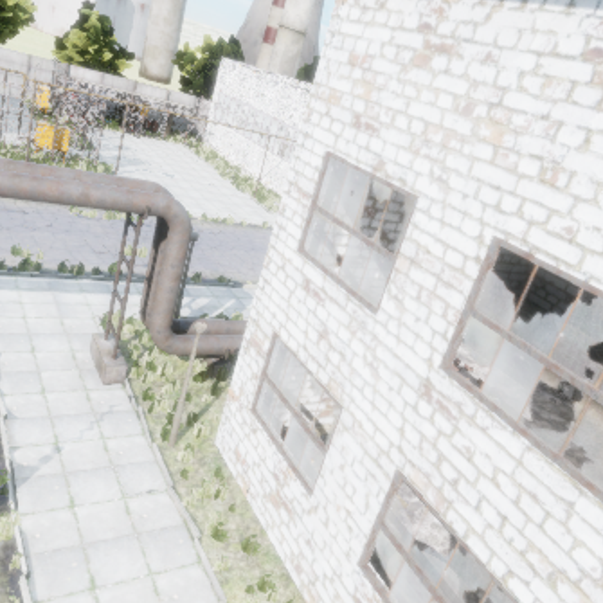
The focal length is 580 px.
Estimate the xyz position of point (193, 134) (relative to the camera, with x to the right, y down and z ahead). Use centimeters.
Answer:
(-1042, -1637, 5643)

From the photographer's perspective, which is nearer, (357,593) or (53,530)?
(357,593)

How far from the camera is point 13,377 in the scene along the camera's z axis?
15086 mm

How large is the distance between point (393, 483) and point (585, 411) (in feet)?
15.1

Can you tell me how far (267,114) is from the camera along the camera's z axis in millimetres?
44414

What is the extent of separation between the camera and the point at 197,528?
471 inches

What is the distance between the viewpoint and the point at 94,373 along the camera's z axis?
1618 centimetres

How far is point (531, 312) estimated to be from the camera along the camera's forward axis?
54.5ft

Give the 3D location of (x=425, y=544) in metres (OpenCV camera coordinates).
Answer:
(2.81, 5.45, 12.91)

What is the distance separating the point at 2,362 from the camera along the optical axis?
15517 mm

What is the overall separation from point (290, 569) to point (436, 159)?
8.44 m

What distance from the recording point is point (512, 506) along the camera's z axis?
7349 mm

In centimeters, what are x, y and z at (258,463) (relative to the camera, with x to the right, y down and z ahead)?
(-93, 359, 1291)

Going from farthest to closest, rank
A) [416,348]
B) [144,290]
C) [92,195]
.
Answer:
[144,290] > [92,195] > [416,348]

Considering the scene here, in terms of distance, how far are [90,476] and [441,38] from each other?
36.1 ft

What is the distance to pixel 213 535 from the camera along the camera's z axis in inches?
471

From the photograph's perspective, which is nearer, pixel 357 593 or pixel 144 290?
pixel 357 593

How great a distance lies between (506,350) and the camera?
517 inches

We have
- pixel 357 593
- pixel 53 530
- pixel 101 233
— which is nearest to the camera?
pixel 357 593

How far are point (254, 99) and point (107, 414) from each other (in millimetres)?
36778

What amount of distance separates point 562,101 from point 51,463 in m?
11.9

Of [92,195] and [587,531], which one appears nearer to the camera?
[587,531]

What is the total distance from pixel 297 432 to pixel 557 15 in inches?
451
